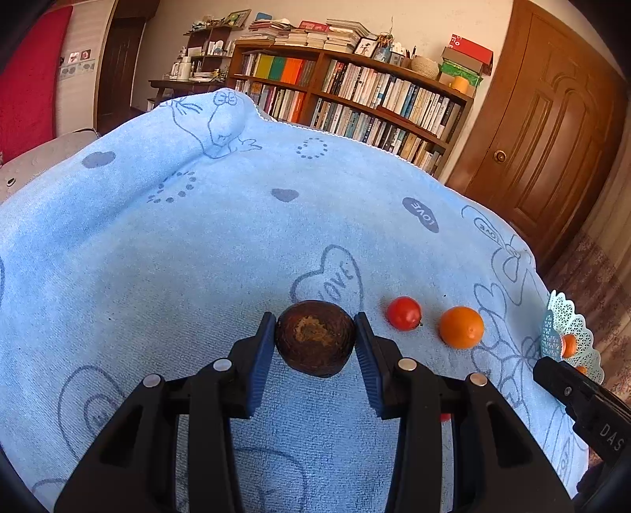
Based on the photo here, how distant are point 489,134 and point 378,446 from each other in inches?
54.86

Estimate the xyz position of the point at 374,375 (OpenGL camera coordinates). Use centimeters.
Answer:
(2.2, -4.2, -7.7)

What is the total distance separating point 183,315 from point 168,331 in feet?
0.048

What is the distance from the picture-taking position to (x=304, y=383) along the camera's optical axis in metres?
0.127

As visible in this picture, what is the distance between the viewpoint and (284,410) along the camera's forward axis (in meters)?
0.112

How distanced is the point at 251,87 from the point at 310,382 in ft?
6.073

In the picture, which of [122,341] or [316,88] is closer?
[122,341]

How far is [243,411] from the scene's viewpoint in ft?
0.205

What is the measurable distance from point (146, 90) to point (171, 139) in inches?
156.82

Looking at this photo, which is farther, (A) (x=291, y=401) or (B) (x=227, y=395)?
(A) (x=291, y=401)

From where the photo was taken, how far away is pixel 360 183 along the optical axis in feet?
1.125

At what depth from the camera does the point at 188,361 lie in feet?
0.375

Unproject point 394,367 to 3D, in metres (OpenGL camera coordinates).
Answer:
(0.029, -0.038, -0.076)

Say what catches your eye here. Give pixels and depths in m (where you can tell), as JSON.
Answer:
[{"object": "blue towel", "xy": [197, 244], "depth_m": 0.175}, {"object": "dark brown fruit", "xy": [314, 337], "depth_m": 0.107}, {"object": "wooden door", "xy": [552, 138]}, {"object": "red tomato", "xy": [404, 313], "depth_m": 0.167}, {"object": "orange", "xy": [461, 327], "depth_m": 0.163}, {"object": "bookshelf", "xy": [355, 98], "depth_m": 1.072}]

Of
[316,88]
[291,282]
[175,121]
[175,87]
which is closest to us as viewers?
[291,282]

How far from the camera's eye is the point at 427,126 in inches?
36.83

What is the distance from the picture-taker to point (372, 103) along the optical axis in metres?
1.035

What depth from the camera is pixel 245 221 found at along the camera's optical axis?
0.686 feet
